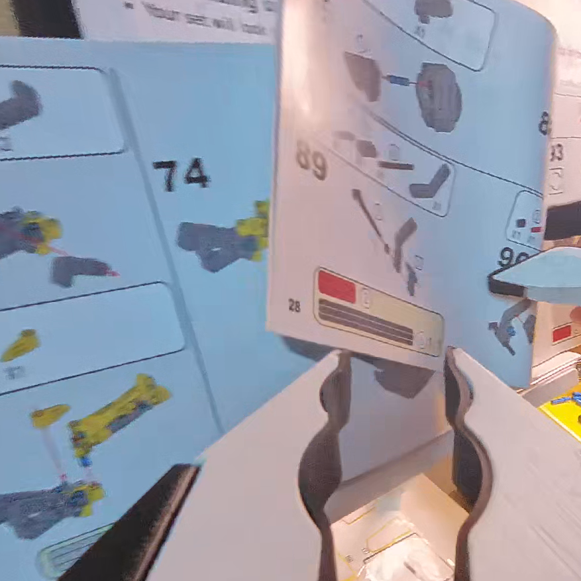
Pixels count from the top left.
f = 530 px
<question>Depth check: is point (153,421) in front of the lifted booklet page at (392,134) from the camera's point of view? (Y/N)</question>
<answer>Y</answer>
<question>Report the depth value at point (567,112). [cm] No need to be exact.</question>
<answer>26</answer>
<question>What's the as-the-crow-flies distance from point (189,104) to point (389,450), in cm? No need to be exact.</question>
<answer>11</answer>
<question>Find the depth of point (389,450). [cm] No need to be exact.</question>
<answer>17</answer>
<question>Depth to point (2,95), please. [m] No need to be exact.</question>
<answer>0.14</answer>
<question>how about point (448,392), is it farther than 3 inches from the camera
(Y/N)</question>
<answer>Y</answer>
